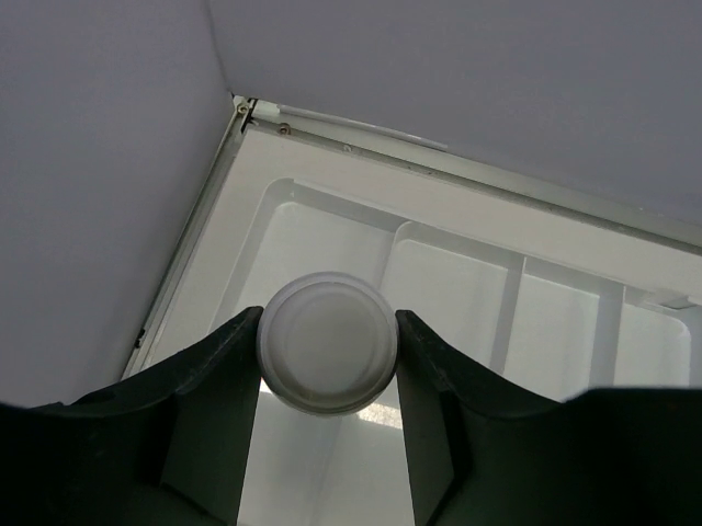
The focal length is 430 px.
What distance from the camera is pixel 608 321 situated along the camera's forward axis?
34.6 cm

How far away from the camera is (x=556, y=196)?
0.402 metres

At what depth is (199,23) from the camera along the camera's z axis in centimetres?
31.3

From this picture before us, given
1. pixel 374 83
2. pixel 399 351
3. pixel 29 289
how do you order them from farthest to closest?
pixel 374 83, pixel 29 289, pixel 399 351

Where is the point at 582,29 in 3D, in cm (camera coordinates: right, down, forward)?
(14.1, -14.4, 25.3)

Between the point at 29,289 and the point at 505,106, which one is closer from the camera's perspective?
the point at 29,289

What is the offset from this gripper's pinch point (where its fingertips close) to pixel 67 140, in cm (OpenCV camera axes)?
(-14.2, -8.5, 7.4)

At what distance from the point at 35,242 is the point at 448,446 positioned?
0.240 meters

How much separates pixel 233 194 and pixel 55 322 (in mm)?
171

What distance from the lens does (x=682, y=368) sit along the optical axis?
33.9cm

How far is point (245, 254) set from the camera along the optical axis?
1.121 feet

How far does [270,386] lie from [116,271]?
237mm

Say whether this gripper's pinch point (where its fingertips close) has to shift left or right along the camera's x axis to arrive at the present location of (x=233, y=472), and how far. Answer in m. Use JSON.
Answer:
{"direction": "left", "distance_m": 0.023}

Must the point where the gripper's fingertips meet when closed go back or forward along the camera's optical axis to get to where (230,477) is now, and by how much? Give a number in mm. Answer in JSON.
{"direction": "back", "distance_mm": 47}

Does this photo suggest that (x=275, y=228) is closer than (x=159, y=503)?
No

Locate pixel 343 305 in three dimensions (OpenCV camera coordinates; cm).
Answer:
(-0.1, 0.9, 11.5)

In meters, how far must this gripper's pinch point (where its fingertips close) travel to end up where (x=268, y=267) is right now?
0.210

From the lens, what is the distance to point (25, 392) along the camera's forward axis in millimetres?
247

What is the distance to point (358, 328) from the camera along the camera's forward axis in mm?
113

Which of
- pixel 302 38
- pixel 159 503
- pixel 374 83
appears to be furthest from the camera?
pixel 374 83

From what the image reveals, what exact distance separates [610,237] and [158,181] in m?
0.381

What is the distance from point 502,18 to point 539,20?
0.070 ft

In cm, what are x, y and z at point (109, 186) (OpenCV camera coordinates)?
(-15.0, -5.2, 26.8)

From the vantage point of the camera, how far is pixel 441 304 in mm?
346

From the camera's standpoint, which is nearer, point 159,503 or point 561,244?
point 159,503

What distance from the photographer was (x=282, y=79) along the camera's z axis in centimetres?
37.5

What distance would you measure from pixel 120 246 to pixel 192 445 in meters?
0.261
